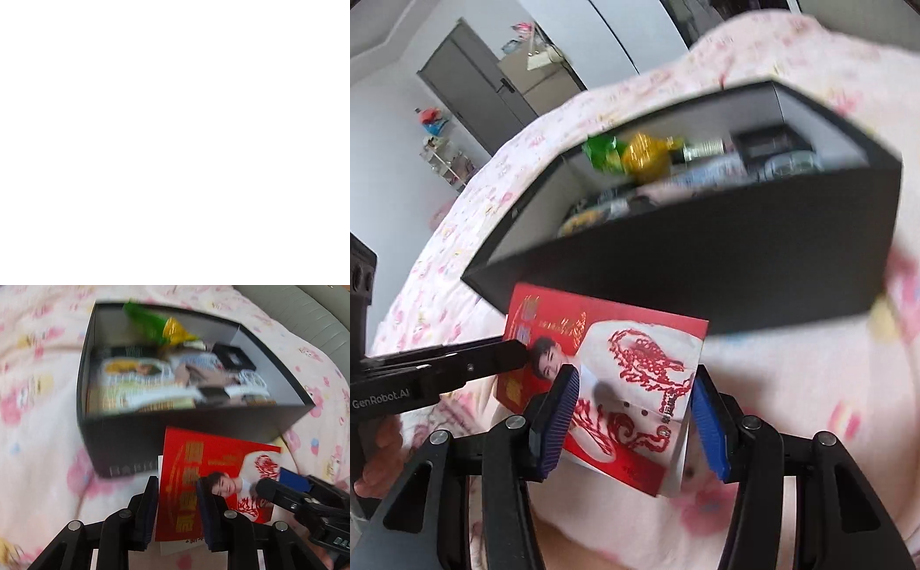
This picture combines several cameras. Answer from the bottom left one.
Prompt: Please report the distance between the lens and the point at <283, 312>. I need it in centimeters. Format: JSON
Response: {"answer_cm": 60.4}

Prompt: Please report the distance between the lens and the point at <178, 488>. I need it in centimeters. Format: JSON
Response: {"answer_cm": 12.1}

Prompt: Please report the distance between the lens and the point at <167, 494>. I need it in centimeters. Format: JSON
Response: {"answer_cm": 11.8}

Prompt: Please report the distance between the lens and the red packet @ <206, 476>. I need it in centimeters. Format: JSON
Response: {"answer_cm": 12.2}

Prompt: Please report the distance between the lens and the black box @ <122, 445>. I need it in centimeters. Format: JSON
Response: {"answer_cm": 12.4}

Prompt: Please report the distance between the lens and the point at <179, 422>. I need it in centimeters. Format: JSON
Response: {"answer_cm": 12.2}

